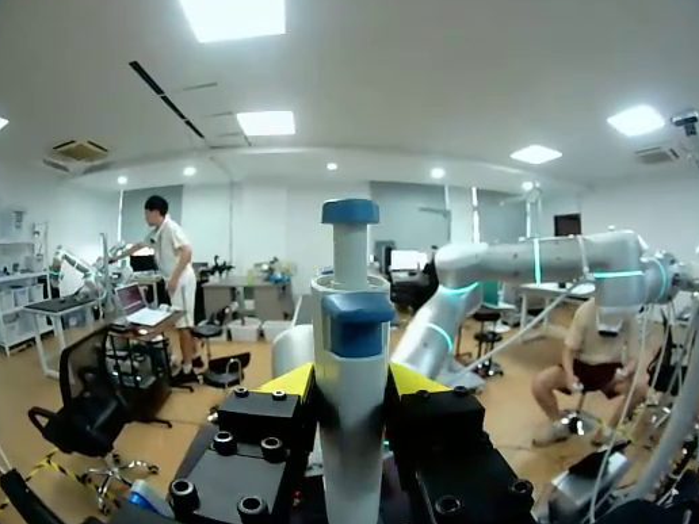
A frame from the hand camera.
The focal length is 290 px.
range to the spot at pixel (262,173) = 4.70 metres
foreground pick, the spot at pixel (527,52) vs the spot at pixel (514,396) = the spot at pixel (527,52)
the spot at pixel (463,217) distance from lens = 5.94 metres
